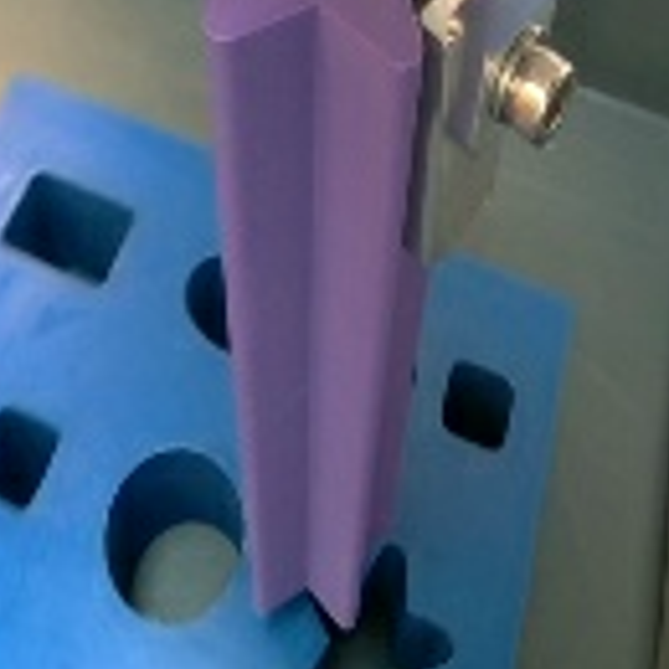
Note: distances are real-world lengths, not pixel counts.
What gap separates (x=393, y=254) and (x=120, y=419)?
0.157 meters

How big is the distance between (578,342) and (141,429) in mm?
188

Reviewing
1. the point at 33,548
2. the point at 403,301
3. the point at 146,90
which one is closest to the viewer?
the point at 403,301

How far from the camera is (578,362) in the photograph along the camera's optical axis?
340 millimetres

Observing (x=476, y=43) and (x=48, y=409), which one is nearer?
(x=476, y=43)

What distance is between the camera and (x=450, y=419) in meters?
0.304

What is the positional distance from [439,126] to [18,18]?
0.347m

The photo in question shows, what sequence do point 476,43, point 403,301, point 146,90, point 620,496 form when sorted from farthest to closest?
point 146,90, point 620,496, point 403,301, point 476,43

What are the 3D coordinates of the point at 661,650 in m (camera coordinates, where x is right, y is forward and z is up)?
(0.116, 0.286, -0.084)

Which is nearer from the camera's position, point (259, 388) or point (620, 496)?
point (259, 388)

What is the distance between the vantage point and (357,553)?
0.622 ft

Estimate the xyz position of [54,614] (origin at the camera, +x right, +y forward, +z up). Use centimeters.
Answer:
(-8.3, 23.6, -6.2)

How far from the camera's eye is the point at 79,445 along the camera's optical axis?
0.844ft

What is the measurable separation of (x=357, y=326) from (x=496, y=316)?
155 millimetres

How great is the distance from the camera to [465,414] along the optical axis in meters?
0.299

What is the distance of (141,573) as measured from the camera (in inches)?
11.27

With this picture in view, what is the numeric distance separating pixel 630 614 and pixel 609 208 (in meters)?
0.145

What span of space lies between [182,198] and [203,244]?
0.018 meters

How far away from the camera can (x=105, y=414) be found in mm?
262

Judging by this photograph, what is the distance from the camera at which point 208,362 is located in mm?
272

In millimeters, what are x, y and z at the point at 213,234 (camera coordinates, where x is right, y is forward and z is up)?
(-44, 293, 28)

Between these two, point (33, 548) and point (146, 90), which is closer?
point (33, 548)

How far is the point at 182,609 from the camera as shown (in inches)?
11.13
